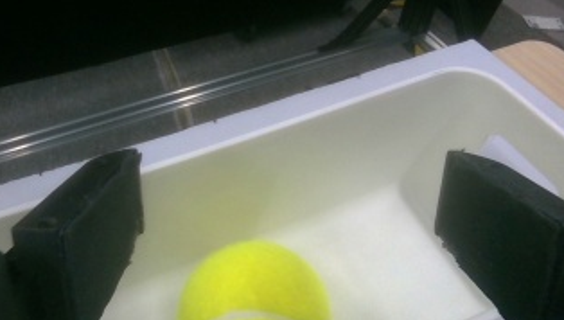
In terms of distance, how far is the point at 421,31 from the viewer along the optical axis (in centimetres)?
139.7

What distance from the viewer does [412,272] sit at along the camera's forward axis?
0.735 feet

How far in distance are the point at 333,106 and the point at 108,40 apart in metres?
1.012

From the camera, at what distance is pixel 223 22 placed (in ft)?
3.708

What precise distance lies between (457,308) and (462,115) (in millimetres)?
100

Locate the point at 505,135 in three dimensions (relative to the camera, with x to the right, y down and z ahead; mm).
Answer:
(105, -12, 190)

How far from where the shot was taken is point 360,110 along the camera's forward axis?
0.177 metres

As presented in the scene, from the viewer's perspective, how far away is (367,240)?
0.768 feet

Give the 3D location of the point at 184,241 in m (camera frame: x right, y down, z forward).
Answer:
(-0.047, 0.039, 0.186)

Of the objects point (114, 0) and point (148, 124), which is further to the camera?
point (148, 124)

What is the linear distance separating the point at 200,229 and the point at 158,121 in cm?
105.4

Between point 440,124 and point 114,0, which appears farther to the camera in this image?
point 114,0

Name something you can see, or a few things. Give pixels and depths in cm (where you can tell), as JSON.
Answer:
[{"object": "long white tray", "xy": [378, 119], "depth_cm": 18.8}, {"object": "yellow tennis ball", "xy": [257, 306]}]

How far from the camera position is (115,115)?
1.152m

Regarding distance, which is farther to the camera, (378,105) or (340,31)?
(340,31)

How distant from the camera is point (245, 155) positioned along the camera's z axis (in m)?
0.163

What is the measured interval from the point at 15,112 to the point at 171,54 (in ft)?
1.756

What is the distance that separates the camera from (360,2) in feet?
4.889
